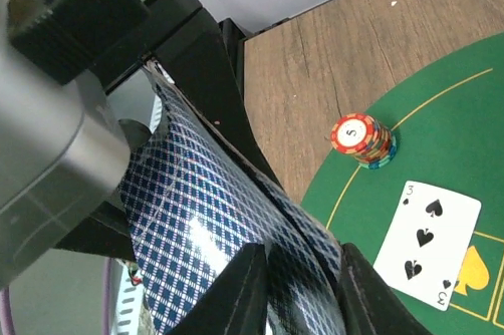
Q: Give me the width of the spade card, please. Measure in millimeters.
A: 59
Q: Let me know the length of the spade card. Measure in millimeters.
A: 85
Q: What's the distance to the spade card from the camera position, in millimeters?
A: 299
